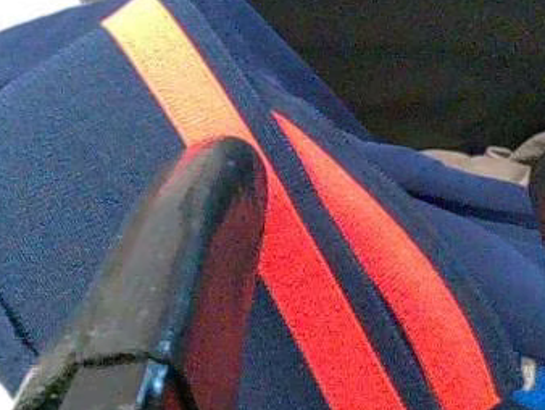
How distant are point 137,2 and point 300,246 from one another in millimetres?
72

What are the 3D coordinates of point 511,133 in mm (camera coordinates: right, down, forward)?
(117, -35, 312)

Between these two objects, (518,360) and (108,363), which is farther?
(518,360)

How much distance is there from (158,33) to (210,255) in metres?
0.093

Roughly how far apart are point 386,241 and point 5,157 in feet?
0.265

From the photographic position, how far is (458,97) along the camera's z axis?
29.9 cm

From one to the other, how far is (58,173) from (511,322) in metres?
0.103

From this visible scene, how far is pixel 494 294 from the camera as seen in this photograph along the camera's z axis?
0.481 feet

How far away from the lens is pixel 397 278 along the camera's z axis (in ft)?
0.436

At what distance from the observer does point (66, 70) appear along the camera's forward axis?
15.2 centimetres

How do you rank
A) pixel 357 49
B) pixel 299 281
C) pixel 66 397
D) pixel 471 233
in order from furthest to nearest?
pixel 357 49 > pixel 471 233 > pixel 299 281 > pixel 66 397

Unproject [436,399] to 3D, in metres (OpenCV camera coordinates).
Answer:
(0.030, 0.036, 0.117)

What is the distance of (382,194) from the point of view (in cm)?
14.3

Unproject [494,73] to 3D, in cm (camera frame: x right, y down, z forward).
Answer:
(10.1, -6.0, 29.2)

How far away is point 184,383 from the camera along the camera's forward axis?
6.4 centimetres

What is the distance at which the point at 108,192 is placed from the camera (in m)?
0.140

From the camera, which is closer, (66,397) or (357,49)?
(66,397)

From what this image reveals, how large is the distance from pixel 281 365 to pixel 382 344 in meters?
0.019

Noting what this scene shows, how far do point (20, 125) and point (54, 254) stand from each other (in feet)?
0.099

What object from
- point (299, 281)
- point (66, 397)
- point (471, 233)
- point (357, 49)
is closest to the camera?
point (66, 397)

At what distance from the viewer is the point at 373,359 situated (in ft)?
0.392

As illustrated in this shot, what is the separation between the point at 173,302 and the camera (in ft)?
0.217

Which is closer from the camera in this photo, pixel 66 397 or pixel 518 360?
pixel 66 397
